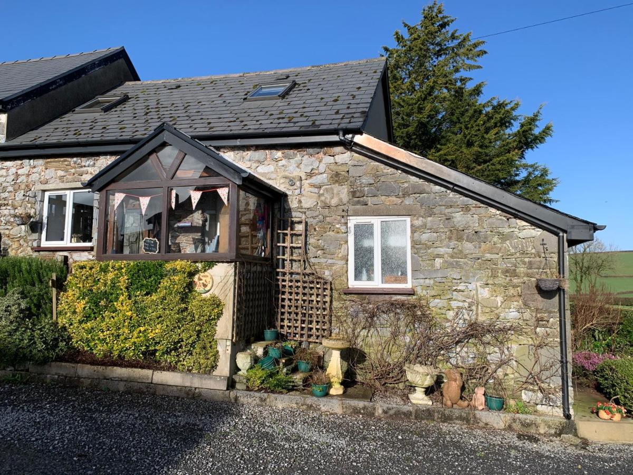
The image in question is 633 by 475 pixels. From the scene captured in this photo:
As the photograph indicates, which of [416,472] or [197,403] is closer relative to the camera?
[416,472]

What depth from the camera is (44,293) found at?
284 inches

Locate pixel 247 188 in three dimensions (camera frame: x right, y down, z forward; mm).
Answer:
(-1171, -833, 6938)

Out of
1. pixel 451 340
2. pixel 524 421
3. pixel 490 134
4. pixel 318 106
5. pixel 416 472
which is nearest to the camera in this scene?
pixel 416 472

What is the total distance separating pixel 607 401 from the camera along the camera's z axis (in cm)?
658

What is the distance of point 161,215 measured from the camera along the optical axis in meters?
6.92

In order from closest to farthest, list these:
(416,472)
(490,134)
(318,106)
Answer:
(416,472)
(318,106)
(490,134)

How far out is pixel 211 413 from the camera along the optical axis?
5562mm

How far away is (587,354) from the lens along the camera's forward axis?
8.01 metres

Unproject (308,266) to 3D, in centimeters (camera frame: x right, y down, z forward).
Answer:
(-15, 53, 763)

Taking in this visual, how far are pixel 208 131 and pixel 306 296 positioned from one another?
13.0 feet

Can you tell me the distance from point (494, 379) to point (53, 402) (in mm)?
6480

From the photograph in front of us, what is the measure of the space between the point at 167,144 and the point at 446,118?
15.1 metres

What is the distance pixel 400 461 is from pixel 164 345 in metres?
3.88

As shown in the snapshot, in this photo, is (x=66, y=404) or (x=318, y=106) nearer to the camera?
(x=66, y=404)

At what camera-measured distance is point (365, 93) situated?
9195mm

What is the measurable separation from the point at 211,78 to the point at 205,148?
7.16m

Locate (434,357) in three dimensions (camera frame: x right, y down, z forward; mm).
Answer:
(1912, 1937, 6633)

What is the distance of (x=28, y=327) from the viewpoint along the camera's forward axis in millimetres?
6855

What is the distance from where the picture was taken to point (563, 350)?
6.11m

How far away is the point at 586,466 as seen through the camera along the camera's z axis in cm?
468

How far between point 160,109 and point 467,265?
8.27m
